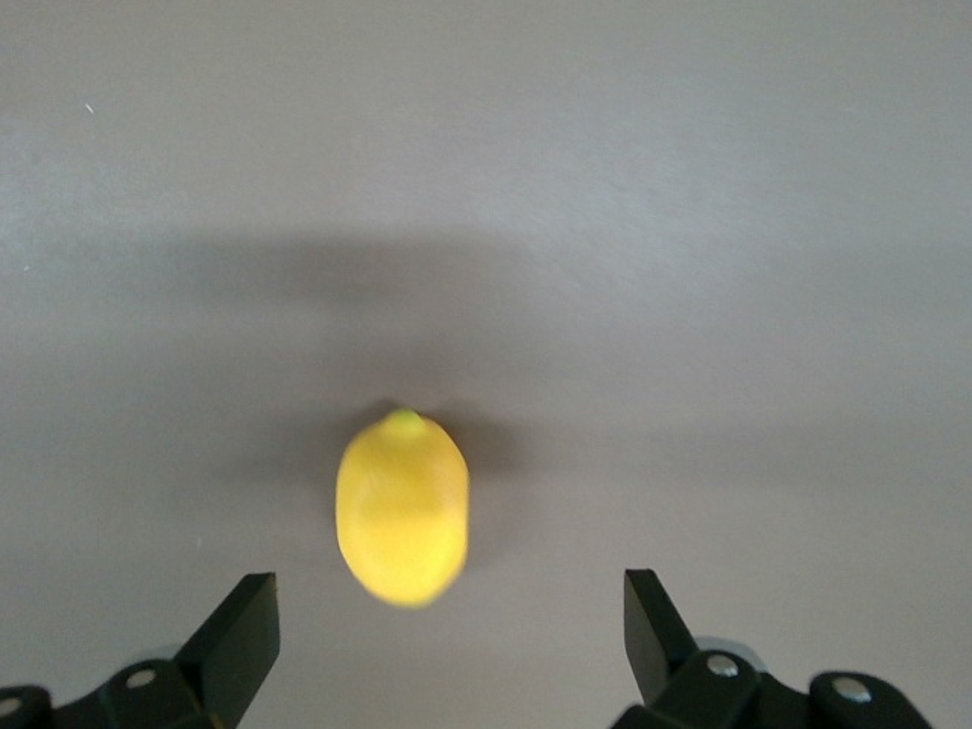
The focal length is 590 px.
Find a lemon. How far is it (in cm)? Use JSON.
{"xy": [403, 474], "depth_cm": 24.7}
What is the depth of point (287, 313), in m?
0.281
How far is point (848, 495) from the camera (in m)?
0.301
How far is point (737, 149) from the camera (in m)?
0.266
